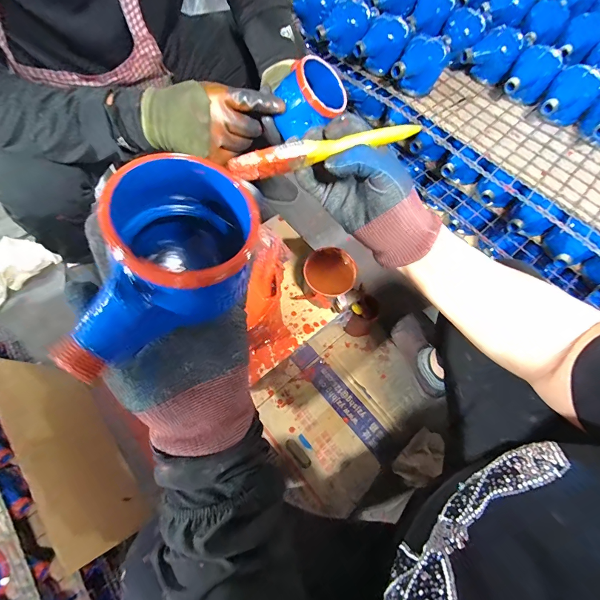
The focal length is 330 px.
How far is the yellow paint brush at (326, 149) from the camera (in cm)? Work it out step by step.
Edges: (232, 174), (415, 124)
Physical size across the line of sight: about 16.8 cm
Apparent size = sqrt((415 - 232)^2 + (174 - 124)^2) = 190 px
Distance from the camera = focal length * physical size / apparent size = 330 * 16.8 / 190 = 29.2 cm
